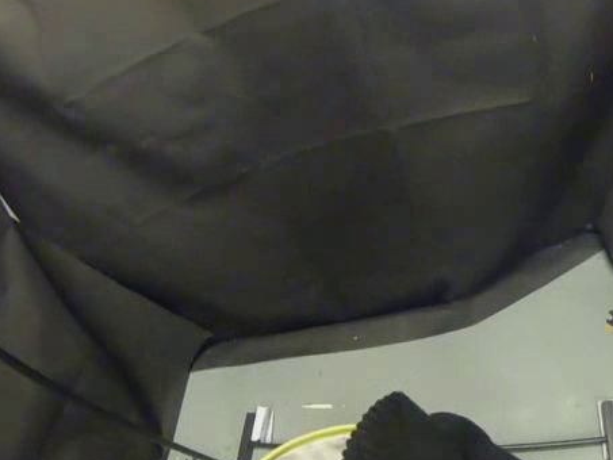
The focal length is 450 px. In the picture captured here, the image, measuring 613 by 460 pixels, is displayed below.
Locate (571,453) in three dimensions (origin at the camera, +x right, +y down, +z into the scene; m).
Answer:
(0.469, 0.468, 0.587)

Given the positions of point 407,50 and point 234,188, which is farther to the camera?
point 234,188

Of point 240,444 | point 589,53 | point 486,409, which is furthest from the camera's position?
point 240,444

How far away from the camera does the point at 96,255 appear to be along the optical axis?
0.949 meters

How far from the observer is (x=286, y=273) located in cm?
96.3

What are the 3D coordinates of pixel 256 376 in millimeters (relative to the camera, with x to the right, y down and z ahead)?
(-144, 406, 1046)

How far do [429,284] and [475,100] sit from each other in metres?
0.470

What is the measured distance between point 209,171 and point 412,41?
1.481 ft

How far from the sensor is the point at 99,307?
0.956 m

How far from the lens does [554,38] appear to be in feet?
1.950

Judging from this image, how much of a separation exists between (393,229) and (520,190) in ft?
0.888

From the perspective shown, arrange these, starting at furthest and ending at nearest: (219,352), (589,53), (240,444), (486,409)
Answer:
(219,352), (240,444), (486,409), (589,53)

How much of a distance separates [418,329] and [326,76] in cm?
65.4

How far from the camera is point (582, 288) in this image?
84.2 cm

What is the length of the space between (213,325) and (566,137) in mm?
939

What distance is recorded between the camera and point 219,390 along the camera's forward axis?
3.471ft

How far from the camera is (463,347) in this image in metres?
0.876

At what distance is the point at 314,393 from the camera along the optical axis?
3.092 ft

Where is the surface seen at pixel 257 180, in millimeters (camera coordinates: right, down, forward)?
(-98, -109, 844)

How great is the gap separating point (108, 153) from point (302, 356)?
707mm

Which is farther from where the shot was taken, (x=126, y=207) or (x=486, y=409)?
(x=126, y=207)

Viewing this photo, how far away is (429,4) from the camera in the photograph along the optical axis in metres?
0.608

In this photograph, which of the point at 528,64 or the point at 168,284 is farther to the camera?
the point at 168,284
